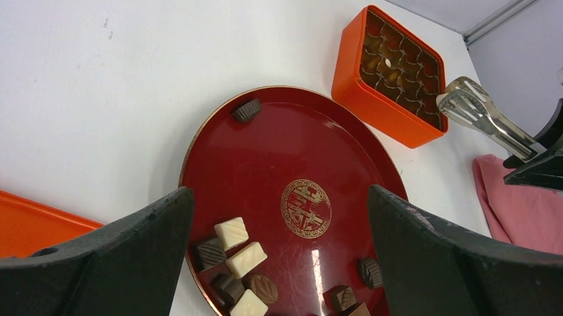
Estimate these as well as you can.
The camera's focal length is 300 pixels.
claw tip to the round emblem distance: 0.210 m
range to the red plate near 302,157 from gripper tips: 0.230 m
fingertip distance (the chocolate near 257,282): 0.165 m
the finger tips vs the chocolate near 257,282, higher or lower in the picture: higher
